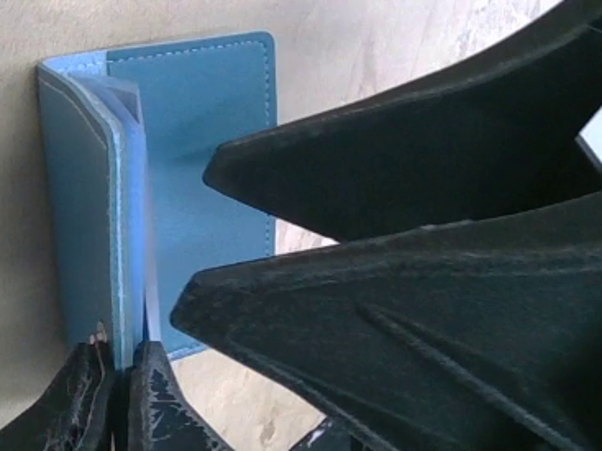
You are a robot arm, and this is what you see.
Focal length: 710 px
Estimate the camera's range to the spot at pixel <130, 105>. No need to be exact.
approx. 14 centimeters
Distance of the spot at pixel <545, 15> from the lens? No need to be exact.
approx. 19 centimeters
What is the depth value of the spot at pixel <433, 4>? No need to be exact.
approx. 40 centimeters
The spot at pixel <540, 112>: more than 50 centimeters from the lens or not? Return a boolean.
false
From this vantage point, how far off is the spot at pixel <292, 104>? No need to be exact.
approx. 29 centimeters
How far is the spot at pixel <328, 412> from where the picture was taken? No need to be exact.
approx. 14 centimeters
How far off is the spot at pixel <568, 402> from whoever took this picture? No need to be exact.
approx. 14 centimeters
